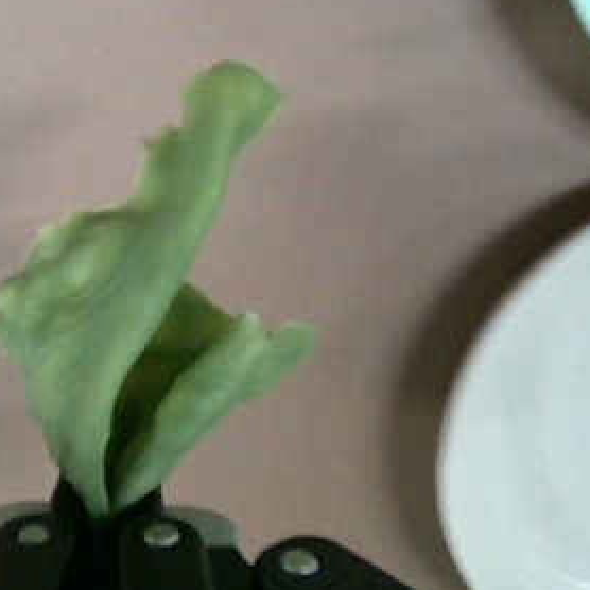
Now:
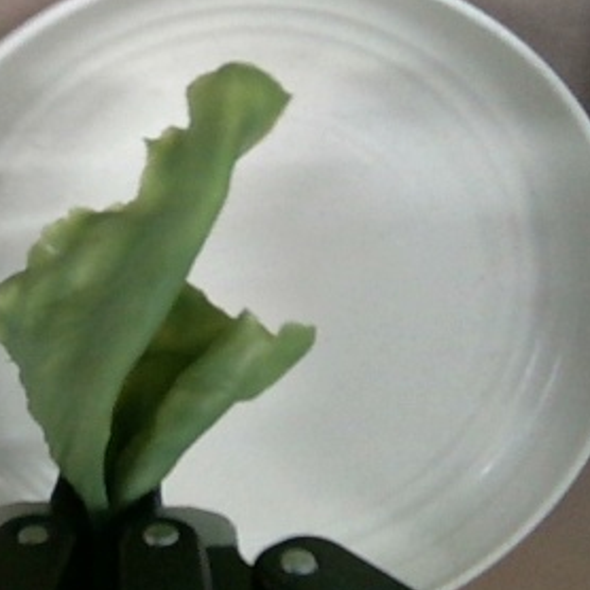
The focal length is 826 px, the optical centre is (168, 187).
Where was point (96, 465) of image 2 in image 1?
on the gripper
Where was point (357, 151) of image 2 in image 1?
out of view
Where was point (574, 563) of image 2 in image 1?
out of view
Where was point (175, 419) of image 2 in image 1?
moved
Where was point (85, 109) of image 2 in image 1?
[577, 287]
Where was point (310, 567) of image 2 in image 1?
on the gripper
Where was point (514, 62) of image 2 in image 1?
out of view
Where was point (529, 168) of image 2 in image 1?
out of view
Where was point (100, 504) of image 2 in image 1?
on the gripper
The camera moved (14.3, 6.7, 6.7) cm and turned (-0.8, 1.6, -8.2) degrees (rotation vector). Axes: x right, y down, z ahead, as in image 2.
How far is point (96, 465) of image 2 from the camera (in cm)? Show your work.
In image 1: it moves with the camera, so can't triangulate
Depth ≈ 13.4 cm
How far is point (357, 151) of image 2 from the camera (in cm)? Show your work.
In image 1: out of view, so can't triangulate
Depth ≈ 21.4 cm
